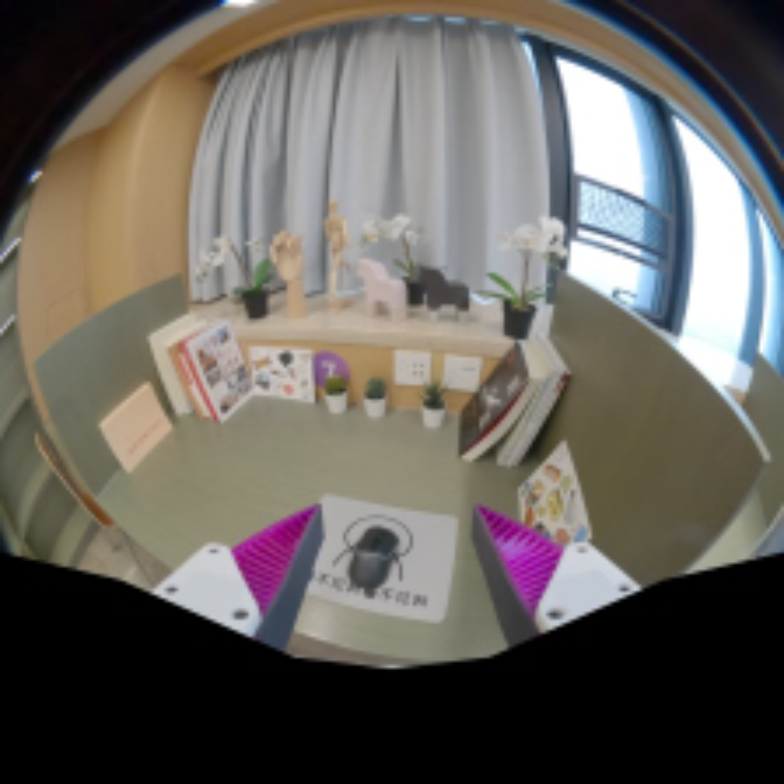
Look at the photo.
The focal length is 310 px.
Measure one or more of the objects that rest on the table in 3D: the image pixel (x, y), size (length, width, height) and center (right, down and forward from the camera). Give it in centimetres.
- white mouse pad: [386, 561]; [24.3, 19.4, 4.5]; [-2.3, 24.5, 42.8] cm

